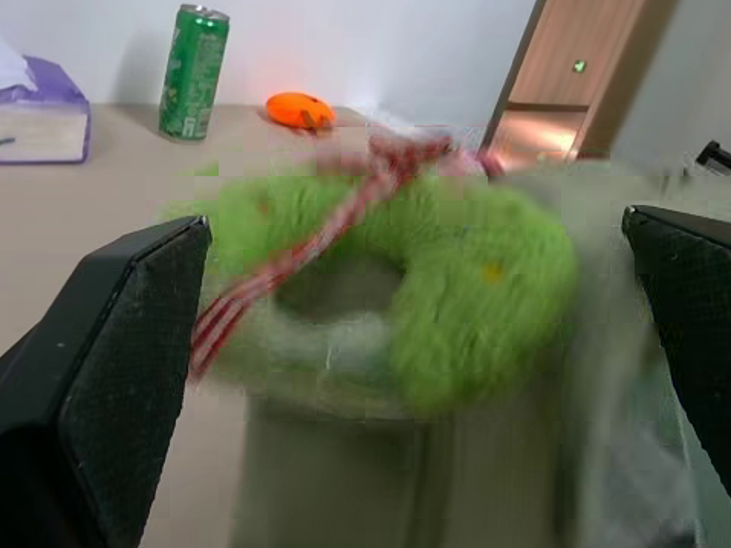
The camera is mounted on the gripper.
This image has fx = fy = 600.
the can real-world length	14 cm.
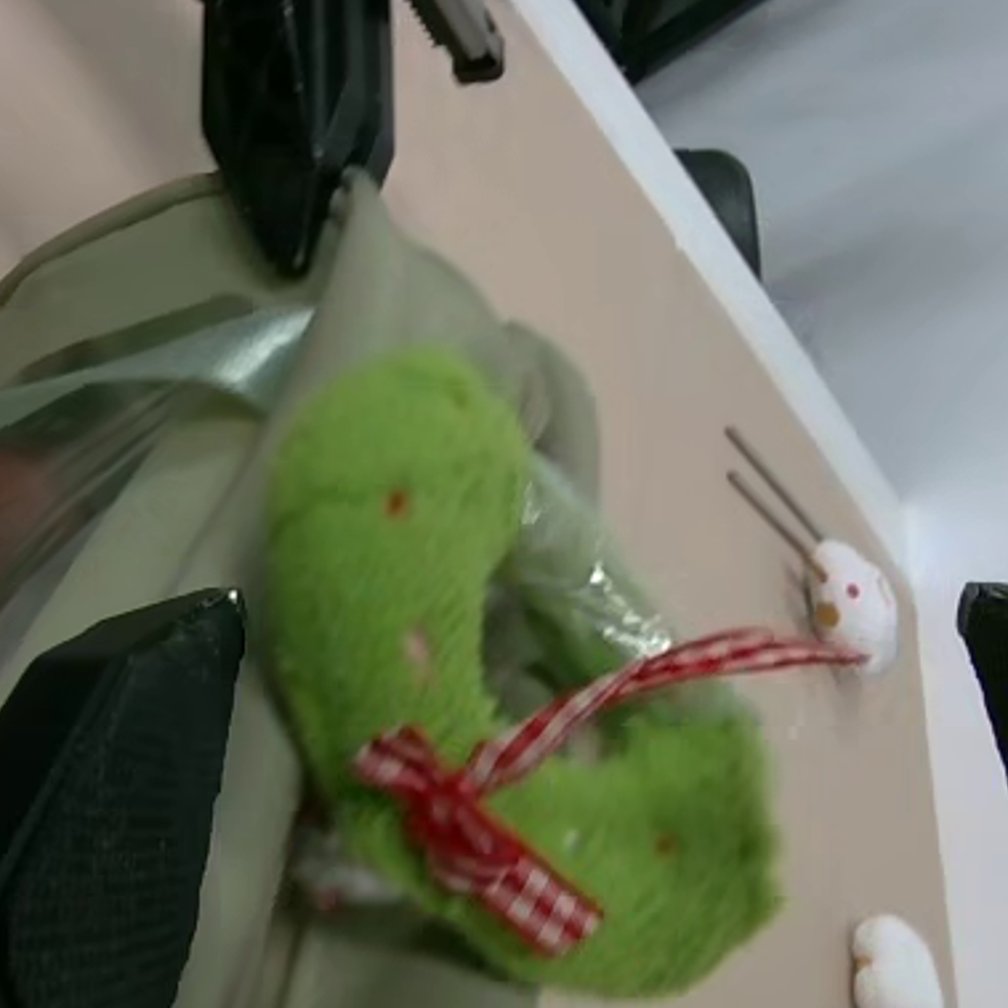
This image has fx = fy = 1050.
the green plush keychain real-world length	8 cm.
